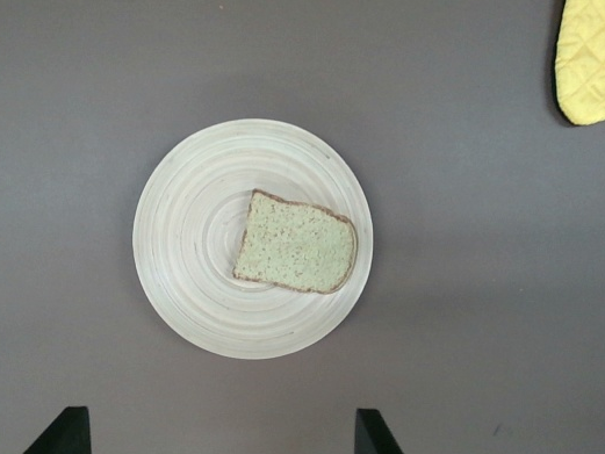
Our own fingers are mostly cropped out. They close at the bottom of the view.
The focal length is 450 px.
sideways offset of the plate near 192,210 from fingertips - 6.7 centimetres left.
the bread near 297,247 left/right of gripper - Right.
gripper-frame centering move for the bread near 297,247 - 6.9 centimetres right, 4.8 centimetres up.
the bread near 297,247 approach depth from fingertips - 41.2 centimetres.
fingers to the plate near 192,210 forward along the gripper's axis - 43.1 centimetres.
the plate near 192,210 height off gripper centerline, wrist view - 9.6 centimetres up.
